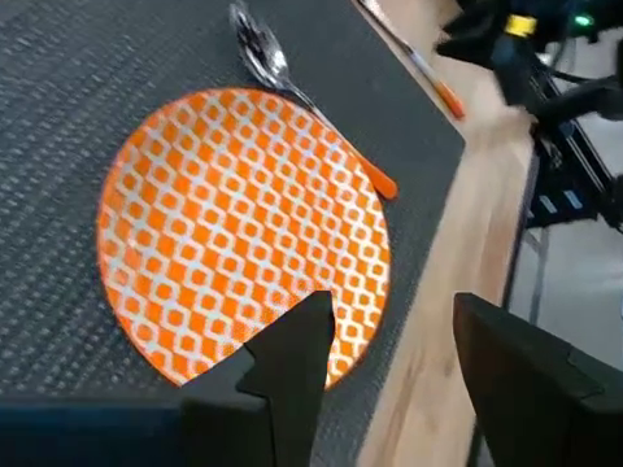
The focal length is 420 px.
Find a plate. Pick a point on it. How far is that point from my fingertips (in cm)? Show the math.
Where the fingertips would meet: pixel (390, 311), depth ≈ 11.0 cm
Plate: pixel (242, 221), depth ≈ 29.5 cm
Ahead = object depth − fingertip depth = 29.5 − 11.0 = 18.5 cm
Right of the fingertips ≈ -8.7 cm
Down from the fingertips ≈ -3.1 cm
Distance = √(ahead² + right² + down²) = √(18.5² + (-8.7)² + (-3.1)²) = 20.7 cm
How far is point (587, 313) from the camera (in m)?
2.599
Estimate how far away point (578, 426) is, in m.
0.057
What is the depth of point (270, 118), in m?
0.310
